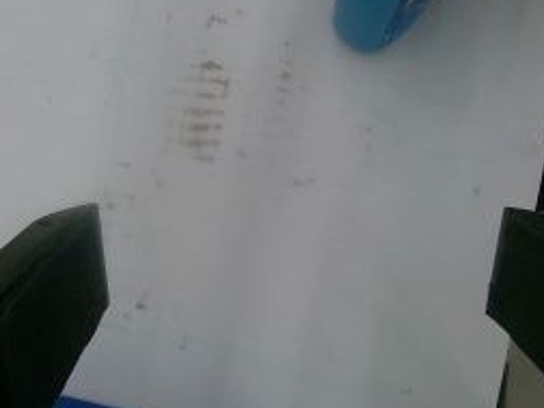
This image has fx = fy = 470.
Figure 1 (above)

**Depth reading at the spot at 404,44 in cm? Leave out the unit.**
32.8

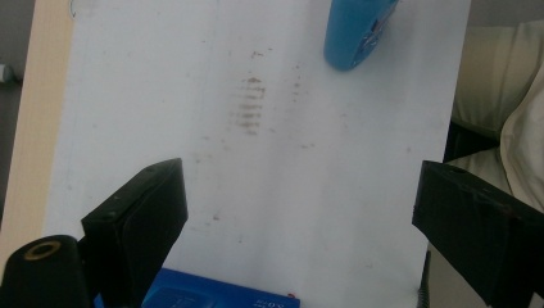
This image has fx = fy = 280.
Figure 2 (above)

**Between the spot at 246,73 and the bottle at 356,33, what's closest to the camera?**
bottle at 356,33

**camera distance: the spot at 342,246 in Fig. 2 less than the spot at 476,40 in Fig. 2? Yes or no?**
Yes

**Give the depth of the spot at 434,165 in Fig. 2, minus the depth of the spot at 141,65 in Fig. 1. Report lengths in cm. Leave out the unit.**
-25.3

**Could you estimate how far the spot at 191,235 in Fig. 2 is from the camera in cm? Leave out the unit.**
36.0

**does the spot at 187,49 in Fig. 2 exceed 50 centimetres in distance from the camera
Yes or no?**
No

